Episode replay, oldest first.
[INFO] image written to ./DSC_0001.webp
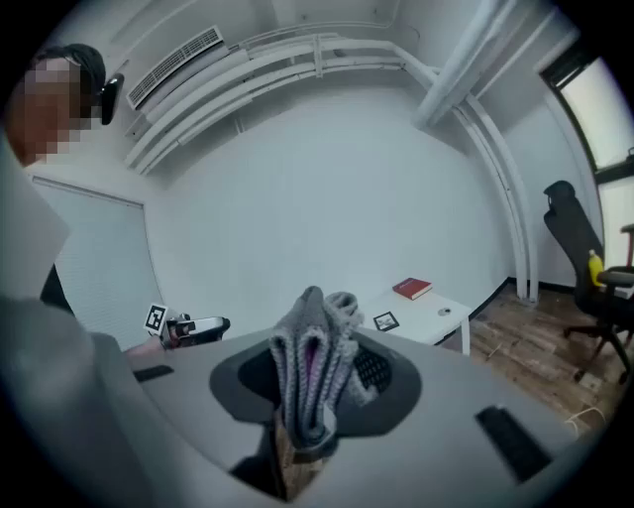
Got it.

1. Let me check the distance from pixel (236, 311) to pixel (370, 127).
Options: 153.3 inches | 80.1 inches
80.1 inches
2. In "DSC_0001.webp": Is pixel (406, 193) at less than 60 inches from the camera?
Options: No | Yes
Yes
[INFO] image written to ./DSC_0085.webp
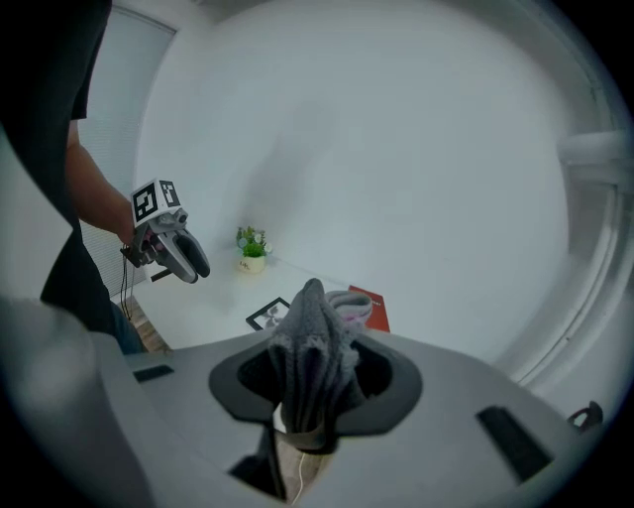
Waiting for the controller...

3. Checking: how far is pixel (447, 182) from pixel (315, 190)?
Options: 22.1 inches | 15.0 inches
22.1 inches
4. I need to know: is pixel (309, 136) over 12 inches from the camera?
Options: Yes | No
Yes
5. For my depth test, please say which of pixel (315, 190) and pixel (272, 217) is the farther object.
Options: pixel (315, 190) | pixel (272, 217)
pixel (272, 217)
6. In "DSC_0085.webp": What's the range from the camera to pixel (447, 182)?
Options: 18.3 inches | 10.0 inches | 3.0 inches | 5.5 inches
18.3 inches
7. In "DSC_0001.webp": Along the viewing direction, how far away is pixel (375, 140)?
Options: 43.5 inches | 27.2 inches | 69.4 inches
43.5 inches
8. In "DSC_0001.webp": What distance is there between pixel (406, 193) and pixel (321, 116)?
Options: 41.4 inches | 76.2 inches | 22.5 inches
41.4 inches
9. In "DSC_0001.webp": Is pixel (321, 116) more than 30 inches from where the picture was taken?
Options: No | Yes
Yes
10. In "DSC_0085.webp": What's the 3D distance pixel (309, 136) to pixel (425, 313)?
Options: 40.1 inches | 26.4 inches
40.1 inches
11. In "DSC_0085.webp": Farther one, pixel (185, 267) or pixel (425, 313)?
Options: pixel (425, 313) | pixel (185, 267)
pixel (425, 313)
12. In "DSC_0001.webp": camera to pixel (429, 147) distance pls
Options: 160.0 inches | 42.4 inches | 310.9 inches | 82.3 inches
42.4 inches
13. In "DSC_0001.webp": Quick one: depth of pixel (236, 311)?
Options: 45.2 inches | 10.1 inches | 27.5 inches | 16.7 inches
45.2 inches
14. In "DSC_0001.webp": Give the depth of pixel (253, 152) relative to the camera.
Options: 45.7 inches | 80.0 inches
45.7 inches
